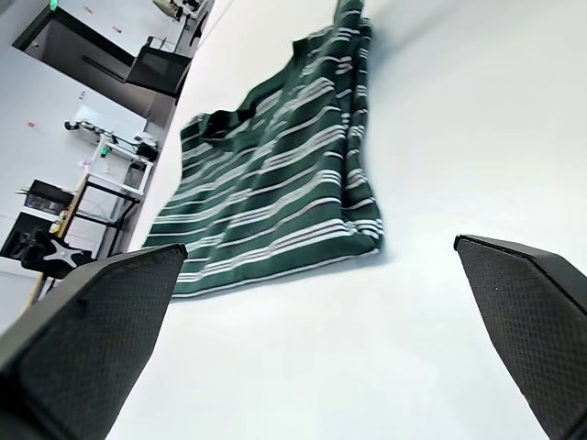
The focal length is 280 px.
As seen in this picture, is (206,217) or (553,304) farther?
(206,217)

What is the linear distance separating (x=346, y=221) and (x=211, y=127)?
13.33 inches

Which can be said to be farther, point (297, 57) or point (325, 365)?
point (297, 57)

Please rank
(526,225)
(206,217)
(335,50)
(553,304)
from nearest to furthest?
1. (553,304)
2. (526,225)
3. (335,50)
4. (206,217)

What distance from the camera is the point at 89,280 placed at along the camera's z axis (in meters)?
0.058

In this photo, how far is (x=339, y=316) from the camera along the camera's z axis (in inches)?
6.90

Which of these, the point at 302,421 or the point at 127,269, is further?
the point at 302,421

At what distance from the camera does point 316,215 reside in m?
0.200

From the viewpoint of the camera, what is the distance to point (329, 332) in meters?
0.176

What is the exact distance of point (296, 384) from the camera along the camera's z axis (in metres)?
0.178

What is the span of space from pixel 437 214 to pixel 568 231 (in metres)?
0.056

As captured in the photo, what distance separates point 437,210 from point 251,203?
176 millimetres

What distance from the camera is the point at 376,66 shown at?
0.243 metres

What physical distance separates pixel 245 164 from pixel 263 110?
0.264 ft

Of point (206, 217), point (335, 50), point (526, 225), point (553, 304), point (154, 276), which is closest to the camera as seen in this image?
point (553, 304)

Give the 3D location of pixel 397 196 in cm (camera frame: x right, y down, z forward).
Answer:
(6.1, -2.5, 18.1)

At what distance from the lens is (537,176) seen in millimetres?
135

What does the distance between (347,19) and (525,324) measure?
0.289 meters

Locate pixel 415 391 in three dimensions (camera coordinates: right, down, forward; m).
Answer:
(0.053, 0.074, 0.132)

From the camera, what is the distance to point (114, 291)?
0.063 m

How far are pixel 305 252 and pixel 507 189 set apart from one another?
122 mm

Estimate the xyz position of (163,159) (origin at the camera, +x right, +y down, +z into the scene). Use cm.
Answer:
(-30.3, -16.5, 60.2)

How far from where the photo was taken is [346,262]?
187 millimetres
